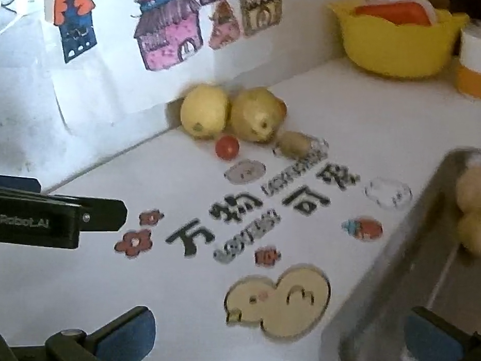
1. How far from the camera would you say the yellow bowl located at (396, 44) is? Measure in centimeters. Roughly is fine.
47 centimeters
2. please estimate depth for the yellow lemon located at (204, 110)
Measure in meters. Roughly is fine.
0.39 meters
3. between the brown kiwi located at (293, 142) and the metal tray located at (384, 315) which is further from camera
The brown kiwi
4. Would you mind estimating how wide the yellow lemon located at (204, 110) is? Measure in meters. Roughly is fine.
0.05 meters
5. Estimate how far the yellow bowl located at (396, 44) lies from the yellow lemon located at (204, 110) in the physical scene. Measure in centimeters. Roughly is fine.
28 centimeters
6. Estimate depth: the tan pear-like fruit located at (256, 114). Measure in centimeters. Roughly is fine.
37 centimeters
